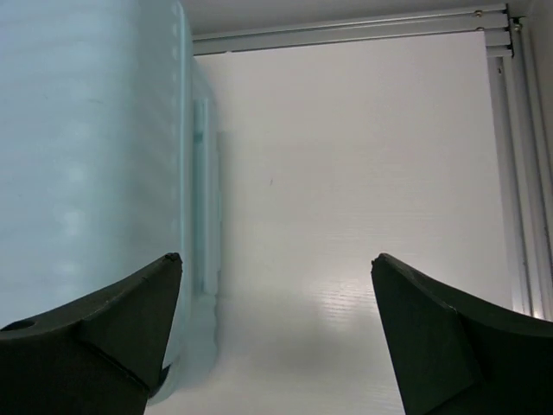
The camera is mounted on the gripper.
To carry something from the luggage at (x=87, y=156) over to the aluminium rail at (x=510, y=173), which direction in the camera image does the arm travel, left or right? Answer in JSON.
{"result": "right"}
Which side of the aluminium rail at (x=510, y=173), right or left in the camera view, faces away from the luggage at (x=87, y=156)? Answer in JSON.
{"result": "right"}
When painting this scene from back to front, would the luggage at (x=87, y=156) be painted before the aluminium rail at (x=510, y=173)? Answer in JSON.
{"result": "no"}
